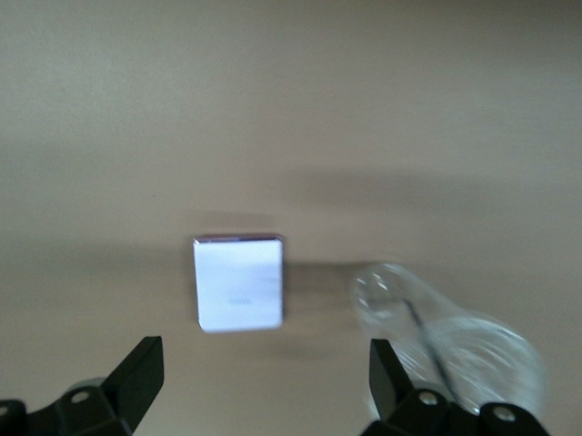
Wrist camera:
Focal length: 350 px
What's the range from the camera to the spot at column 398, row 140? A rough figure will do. 31cm.
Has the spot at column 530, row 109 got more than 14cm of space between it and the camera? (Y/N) Y.
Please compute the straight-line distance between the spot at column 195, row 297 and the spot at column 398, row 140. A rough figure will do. 23cm.
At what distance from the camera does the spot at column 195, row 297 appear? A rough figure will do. 33cm.
